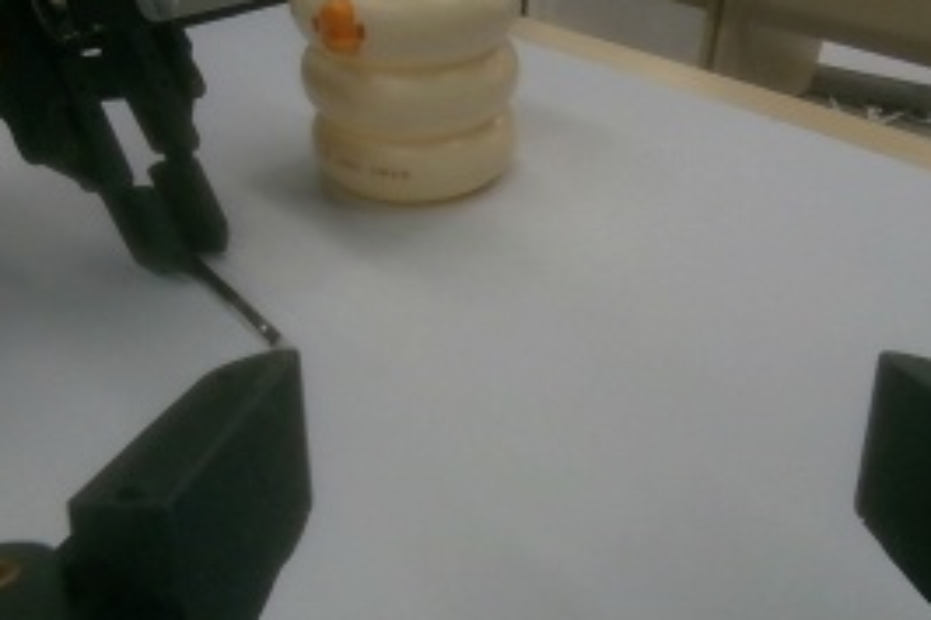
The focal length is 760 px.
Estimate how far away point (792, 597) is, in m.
0.207
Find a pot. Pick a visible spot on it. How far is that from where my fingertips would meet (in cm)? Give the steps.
Where the fingertips would meet: pixel (573, 383), depth ≈ 11.2 cm
Pot: pixel (407, 68), depth ≈ 32.0 cm
Forward = object depth - fingertip depth = 32.0 - 11.2 = 20.8 cm
Right of the fingertips ≈ -5.3 cm
Down from the fingertips ≈ -12.0 cm
Distance = sqrt(forward^2 + right^2 + down^2) = sqrt(20.8^2 + (-5.3)^2 + (-12.0)^2) = 24.6 cm
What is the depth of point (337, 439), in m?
0.249
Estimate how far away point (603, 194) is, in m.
0.378
